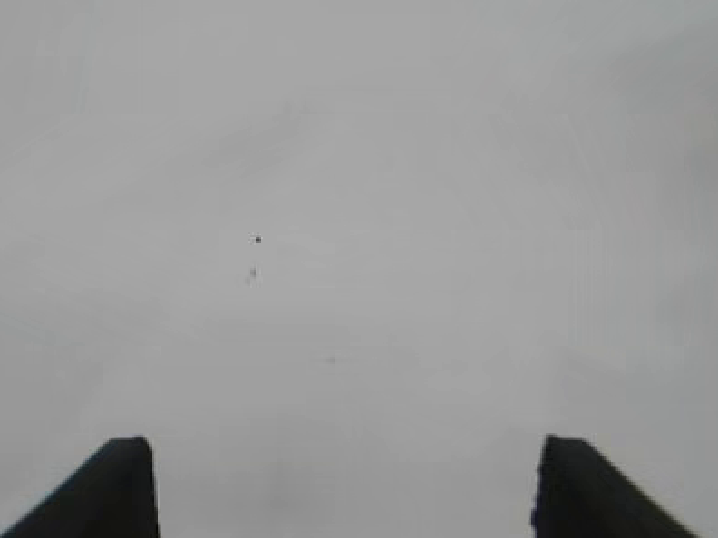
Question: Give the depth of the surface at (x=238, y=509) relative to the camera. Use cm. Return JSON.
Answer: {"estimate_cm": 37.6}

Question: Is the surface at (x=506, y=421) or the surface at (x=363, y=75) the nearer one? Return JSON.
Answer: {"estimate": "surface at (x=506, y=421)"}

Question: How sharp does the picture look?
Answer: Soft and slightly blurry

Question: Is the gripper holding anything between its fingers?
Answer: No, the gripper isn't holding anything.

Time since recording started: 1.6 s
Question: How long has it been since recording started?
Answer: 1.6 seconds

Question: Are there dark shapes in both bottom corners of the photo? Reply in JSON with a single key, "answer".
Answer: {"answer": "yes"}

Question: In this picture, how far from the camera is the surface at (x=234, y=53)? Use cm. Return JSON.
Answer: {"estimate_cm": 55.0}

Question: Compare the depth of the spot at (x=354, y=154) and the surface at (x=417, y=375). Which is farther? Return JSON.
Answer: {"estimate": "spot at (x=354, y=154)"}

